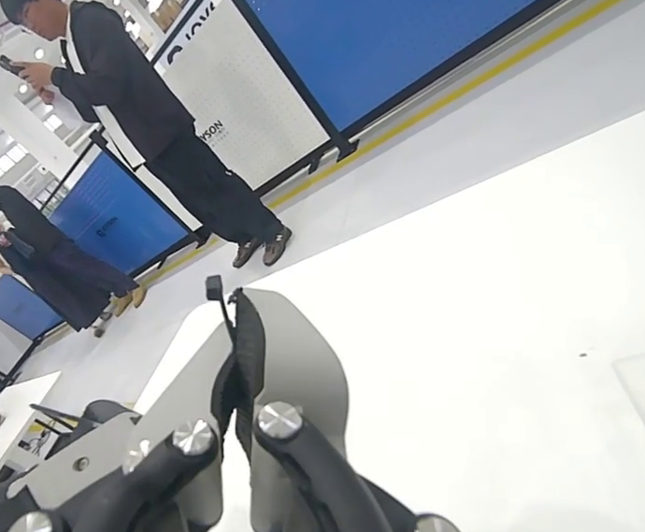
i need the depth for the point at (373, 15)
Roughly 2.20 m.
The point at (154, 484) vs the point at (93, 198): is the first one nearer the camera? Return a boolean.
True
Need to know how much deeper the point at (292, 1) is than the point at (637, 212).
Roughly 1.88 m.
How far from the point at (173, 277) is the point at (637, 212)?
Roughly 3.12 m.
